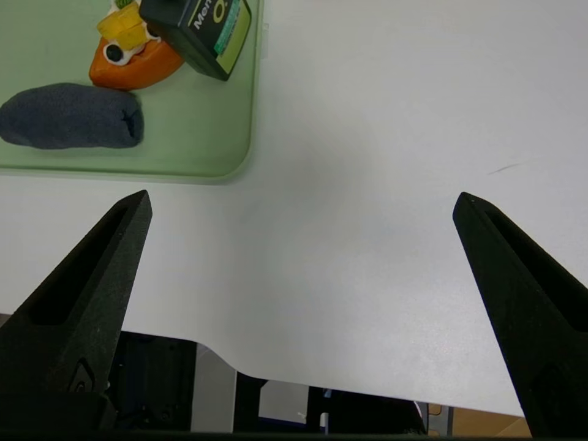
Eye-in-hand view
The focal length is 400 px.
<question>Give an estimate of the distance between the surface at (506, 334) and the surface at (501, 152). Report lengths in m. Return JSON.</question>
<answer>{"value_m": 0.259}</answer>
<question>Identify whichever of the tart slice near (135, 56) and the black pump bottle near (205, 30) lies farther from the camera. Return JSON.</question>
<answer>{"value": "tart slice"}</answer>
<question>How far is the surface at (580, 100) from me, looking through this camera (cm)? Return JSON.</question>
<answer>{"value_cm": 31.2}</answer>
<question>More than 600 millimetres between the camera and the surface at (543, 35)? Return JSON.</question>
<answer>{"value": false}</answer>
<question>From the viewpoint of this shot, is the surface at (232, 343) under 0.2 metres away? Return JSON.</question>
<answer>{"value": false}</answer>
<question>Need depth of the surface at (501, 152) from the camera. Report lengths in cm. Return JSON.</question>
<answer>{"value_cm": 31.8}</answer>
